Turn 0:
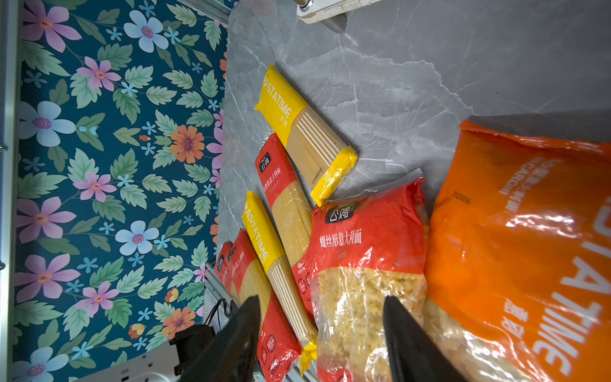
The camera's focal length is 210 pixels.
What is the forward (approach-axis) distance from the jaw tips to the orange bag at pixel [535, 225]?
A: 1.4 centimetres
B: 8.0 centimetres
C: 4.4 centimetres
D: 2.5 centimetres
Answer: C
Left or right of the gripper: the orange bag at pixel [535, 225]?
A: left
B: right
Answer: B
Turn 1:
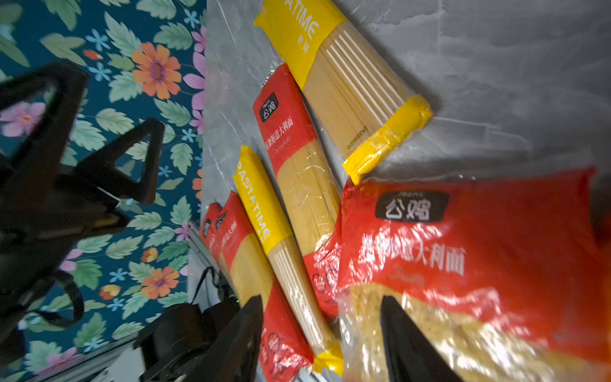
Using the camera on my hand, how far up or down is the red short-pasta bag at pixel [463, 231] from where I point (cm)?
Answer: up by 1.0 centimetres
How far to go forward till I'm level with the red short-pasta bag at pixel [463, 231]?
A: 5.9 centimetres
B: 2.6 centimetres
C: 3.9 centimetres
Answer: C
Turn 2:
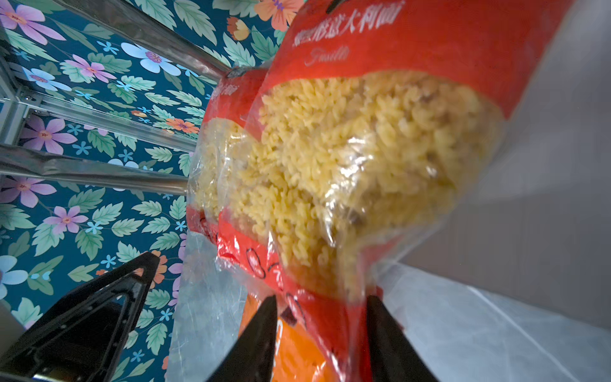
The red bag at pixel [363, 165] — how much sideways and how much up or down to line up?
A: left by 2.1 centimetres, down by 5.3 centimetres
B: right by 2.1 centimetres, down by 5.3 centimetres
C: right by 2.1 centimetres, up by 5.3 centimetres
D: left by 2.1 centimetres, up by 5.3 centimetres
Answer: C
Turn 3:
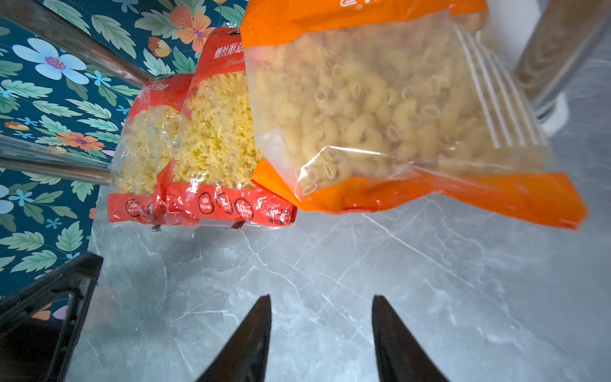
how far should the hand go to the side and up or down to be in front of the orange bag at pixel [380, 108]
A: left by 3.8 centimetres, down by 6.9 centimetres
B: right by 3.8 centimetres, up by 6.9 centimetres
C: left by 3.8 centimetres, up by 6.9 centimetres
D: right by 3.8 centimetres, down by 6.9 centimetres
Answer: B
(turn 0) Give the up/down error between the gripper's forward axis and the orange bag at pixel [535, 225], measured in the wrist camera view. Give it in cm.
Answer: up by 1.0 centimetres
